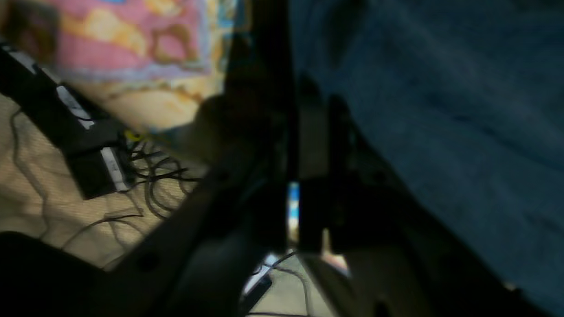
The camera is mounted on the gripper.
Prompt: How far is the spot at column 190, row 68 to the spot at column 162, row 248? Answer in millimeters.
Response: 55mm

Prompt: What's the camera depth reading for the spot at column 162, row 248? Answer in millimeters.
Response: 69mm

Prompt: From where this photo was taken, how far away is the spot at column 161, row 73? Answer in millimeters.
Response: 104mm

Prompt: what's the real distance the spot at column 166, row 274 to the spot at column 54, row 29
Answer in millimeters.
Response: 70mm

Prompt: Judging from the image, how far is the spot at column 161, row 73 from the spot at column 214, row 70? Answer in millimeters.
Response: 14mm

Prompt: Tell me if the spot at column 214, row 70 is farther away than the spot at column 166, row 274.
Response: Yes

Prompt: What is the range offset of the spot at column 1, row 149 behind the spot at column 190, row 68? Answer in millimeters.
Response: 684mm

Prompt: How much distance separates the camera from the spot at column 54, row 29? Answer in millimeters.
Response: 94mm

